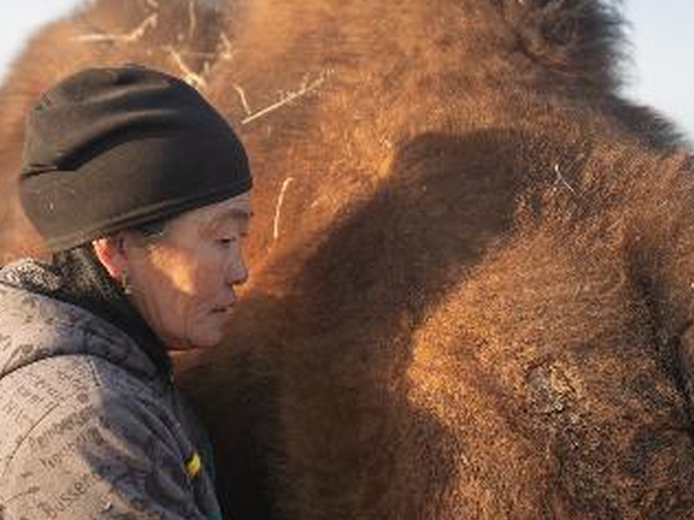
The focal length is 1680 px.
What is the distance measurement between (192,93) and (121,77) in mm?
112

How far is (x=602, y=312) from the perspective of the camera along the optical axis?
235 centimetres

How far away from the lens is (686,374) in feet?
7.66

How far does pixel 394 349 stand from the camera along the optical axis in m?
2.41

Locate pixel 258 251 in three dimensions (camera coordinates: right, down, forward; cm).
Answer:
(-15, -1, 279)

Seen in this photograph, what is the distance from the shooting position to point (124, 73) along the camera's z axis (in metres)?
2.61

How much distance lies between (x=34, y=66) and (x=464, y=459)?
120 inches

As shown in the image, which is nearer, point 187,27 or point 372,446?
point 372,446

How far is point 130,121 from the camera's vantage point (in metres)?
2.53

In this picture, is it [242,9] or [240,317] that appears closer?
[240,317]

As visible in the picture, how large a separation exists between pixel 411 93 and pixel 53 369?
2.73 ft

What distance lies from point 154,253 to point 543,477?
29.2 inches

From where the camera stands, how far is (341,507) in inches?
93.5

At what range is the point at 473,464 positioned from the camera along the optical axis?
226 centimetres

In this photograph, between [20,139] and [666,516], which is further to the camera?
[20,139]

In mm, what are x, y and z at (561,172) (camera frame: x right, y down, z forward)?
(327, -134, 2598)

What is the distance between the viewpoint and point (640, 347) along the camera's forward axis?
2332 mm

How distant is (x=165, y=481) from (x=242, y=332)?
1.27 ft

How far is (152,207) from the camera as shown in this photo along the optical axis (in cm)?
253

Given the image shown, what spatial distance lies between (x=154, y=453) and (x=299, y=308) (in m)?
0.35

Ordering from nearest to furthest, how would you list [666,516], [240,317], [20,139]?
[666,516], [240,317], [20,139]

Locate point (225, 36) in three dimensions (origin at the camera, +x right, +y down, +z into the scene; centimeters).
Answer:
(-29, -54, 401)

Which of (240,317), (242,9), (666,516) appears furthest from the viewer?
(242,9)
